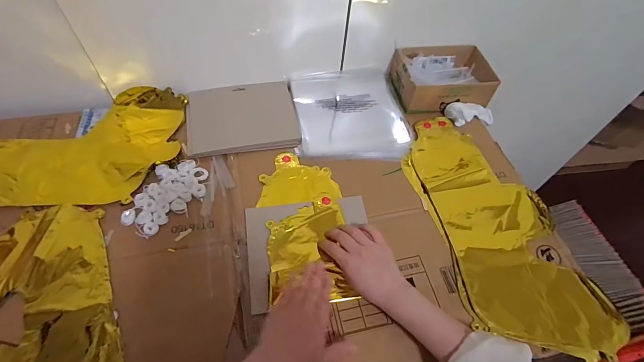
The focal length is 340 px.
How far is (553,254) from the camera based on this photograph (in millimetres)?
560

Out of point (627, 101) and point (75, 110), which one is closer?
point (75, 110)

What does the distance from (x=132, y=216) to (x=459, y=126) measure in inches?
24.34

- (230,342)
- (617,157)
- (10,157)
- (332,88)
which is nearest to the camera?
(230,342)

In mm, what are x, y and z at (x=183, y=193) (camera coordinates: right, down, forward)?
(-225, 20, 557)

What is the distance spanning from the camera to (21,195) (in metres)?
0.537

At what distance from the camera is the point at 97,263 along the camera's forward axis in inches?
19.19

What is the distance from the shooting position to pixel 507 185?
60.9cm

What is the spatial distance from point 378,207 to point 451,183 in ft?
0.477

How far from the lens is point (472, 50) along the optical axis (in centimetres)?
73.3

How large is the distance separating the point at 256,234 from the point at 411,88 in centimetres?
40.9

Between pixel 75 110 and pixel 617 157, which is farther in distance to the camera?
pixel 617 157

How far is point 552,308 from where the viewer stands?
0.513m

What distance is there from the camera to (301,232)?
539 mm

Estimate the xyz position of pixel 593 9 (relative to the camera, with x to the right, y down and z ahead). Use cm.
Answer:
(83.3, -52.8, 105.5)

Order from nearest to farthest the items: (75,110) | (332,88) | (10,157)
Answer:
(10,157) → (75,110) → (332,88)

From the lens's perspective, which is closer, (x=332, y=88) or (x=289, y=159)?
(x=289, y=159)

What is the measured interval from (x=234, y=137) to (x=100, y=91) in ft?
0.842

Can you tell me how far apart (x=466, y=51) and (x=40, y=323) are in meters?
0.866

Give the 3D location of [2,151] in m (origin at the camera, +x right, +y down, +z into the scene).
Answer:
(-0.549, -0.050, 0.590)

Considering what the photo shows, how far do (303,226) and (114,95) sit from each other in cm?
45.0

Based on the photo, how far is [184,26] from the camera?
607 millimetres

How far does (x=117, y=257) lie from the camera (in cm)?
49.5
